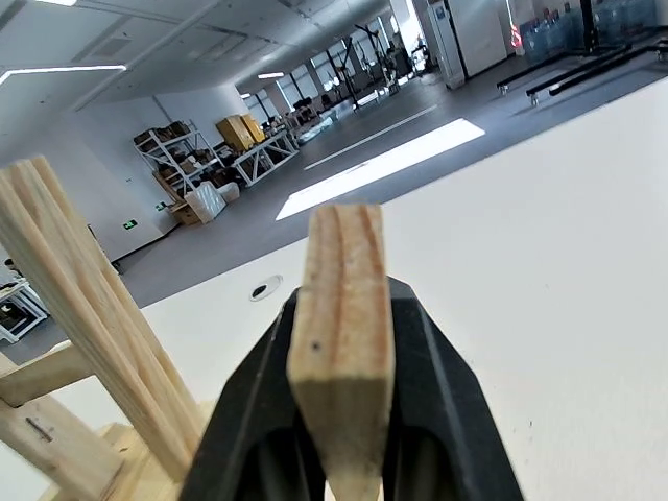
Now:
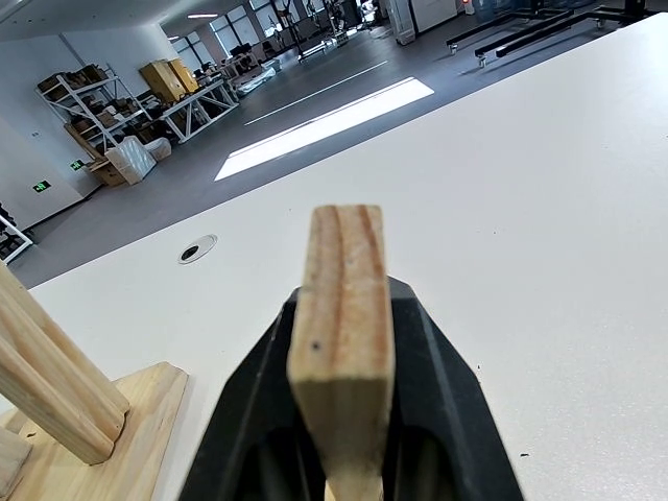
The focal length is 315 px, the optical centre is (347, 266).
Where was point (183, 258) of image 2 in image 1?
[253, 296]
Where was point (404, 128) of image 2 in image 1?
[457, 177]
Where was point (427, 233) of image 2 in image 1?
[482, 281]
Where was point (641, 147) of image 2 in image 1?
out of view
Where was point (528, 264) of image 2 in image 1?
[588, 318]
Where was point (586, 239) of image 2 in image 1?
[648, 295]
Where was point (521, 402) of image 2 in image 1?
[580, 459]
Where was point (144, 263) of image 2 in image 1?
[218, 298]
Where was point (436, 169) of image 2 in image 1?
[490, 218]
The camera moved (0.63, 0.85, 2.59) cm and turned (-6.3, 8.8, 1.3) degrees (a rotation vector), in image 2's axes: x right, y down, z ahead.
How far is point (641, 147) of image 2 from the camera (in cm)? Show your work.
Match in image 1: out of view, so can't triangulate
Depth by eye ~ 25.7 cm
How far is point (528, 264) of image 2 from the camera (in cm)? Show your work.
Match in image 1: (588, 318)
Lens distortion: small
Corrected for the turn = (588, 318) rotated by (6.3, -8.8, -1.3) degrees = (518, 275)
Disparity in y = 275 - 264 = 11 px
Pixels from centre = 275 - 266 = 9 px
Depth = (focal length * move down - pixels from centre * move ahead) / disparity = (315 * 0.85 - 9 * 2.59) / 11 = (267.75 - 23.31) / 11 = 244.44 / 11 = 22.2 cm
